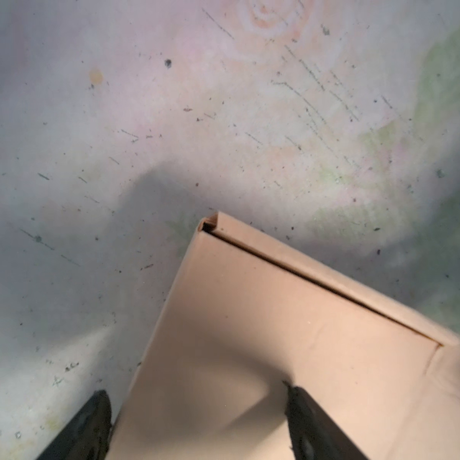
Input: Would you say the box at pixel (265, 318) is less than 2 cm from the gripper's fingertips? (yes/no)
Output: no
